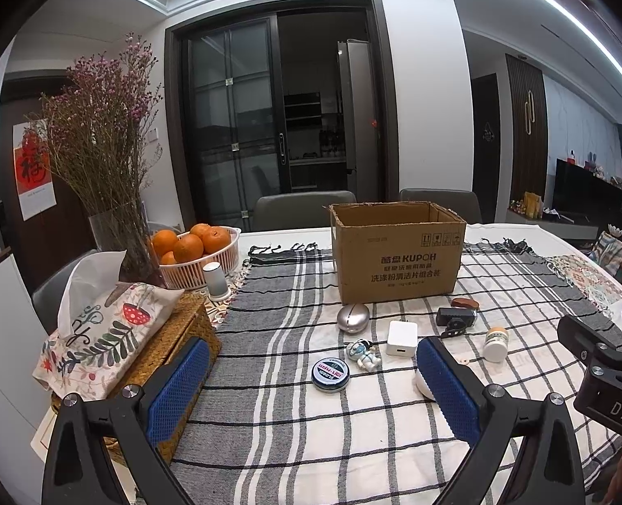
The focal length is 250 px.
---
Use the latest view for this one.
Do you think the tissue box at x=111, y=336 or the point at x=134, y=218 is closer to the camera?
It looks like the tissue box at x=111, y=336 is nearer.

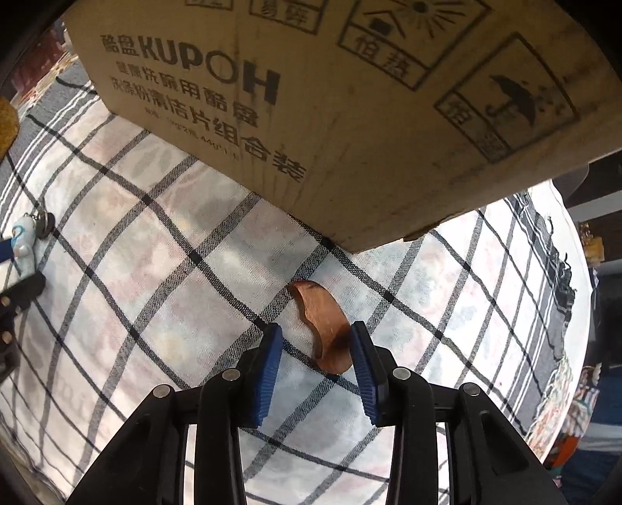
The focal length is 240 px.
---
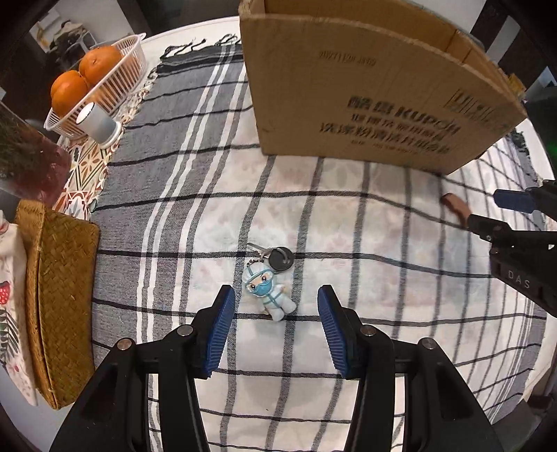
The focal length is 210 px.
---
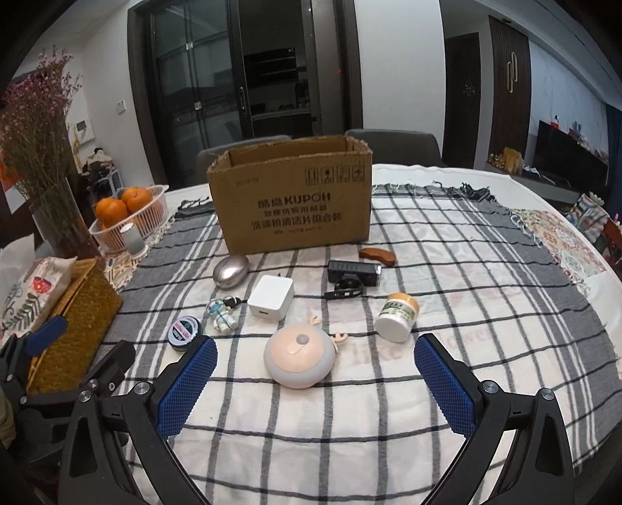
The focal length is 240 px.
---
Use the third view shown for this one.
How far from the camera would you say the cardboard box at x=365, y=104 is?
It's roughly 11.8 centimeters from the lens.

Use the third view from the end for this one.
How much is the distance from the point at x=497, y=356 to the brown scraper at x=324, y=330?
About 18.2 centimeters apart.

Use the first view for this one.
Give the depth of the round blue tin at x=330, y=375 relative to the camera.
Depth: 28.7 centimeters.

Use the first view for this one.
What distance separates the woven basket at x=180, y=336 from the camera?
I'd estimate 26.4 centimeters.

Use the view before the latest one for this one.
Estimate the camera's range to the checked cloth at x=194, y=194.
It's 20.4 centimeters away.

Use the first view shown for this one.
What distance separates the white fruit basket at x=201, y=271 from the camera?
Maybe 52.3 centimeters.

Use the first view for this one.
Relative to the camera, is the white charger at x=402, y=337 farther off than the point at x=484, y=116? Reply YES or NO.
NO

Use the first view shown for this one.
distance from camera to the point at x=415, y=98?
About 130.6 centimeters from the camera.

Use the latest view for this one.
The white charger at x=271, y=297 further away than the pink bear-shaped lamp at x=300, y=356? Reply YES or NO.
YES

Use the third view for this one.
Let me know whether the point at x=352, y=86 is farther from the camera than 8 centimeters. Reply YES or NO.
YES

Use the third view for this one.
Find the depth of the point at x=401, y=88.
9.3 centimeters, roughly.

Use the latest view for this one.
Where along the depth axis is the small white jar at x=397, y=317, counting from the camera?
Close to 22.4 centimeters.

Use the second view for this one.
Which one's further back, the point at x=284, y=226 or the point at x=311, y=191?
The point at x=284, y=226 lies farther out.

